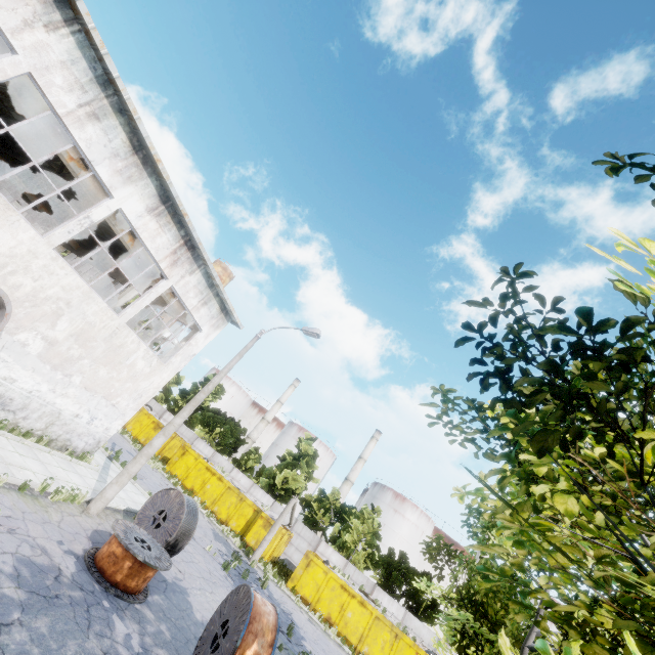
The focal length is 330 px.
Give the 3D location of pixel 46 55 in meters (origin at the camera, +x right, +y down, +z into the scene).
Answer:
(-7.61, -7.36, 8.88)

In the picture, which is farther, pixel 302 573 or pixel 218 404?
pixel 218 404

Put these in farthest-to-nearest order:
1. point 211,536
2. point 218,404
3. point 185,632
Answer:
point 218,404 → point 211,536 → point 185,632

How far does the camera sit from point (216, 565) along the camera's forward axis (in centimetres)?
1605

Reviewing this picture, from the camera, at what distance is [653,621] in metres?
2.97

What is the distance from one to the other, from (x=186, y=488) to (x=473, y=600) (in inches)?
971

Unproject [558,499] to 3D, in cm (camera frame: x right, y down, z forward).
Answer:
(154, 115, 219)

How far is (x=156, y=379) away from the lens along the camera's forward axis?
16.9 m

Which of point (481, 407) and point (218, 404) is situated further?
point (218, 404)

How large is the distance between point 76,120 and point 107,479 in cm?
1487

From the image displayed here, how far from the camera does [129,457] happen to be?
2305cm

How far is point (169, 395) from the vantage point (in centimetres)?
4619

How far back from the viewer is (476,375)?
2979 millimetres

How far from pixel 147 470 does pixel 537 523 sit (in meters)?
27.7

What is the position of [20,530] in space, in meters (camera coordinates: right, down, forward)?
(-7.18, 4.76, 7.67)

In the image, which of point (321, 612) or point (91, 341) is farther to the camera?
point (321, 612)

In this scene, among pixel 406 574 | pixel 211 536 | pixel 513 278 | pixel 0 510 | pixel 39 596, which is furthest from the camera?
pixel 406 574

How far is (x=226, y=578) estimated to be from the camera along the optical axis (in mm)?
15414

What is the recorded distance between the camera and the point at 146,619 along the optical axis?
8180mm

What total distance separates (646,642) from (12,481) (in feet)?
43.1

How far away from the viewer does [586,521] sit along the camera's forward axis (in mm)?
2783

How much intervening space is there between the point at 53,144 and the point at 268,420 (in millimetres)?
62877

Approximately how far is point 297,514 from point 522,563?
6970cm
